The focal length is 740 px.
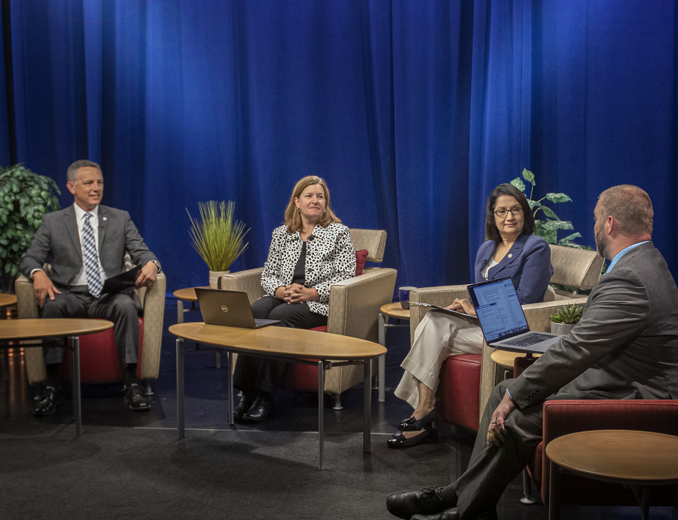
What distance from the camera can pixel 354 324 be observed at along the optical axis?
387 cm

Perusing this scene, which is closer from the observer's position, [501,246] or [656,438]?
[656,438]

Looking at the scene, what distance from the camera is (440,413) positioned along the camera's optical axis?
10.9 ft

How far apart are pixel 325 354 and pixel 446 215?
3483 millimetres

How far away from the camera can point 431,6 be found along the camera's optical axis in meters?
5.98

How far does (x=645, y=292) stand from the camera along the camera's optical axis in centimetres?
211

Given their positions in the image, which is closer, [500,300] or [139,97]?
[500,300]

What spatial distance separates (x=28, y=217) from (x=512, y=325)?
3503 mm

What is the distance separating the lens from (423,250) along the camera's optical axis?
6.25 metres

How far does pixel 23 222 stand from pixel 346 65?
294 centimetres

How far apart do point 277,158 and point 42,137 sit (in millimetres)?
2275

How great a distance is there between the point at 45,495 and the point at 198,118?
4.64 metres

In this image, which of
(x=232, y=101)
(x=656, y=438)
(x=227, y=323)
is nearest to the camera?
(x=656, y=438)

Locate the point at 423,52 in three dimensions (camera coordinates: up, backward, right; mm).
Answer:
(1688, -6059, 684)

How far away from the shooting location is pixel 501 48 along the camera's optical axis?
5.79 metres

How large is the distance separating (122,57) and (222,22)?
1013 millimetres

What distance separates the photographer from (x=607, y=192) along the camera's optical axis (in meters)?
2.29

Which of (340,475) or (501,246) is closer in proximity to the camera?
(340,475)

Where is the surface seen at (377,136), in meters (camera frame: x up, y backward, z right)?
(1.05, -6.35, 0.33)

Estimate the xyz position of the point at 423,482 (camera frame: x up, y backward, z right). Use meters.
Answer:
(-0.86, -2.87, 0.33)

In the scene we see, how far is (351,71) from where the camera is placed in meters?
6.38

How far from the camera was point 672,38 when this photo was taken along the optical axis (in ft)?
18.9

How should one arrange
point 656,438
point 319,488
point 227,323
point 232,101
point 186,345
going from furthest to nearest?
point 232,101, point 186,345, point 227,323, point 319,488, point 656,438
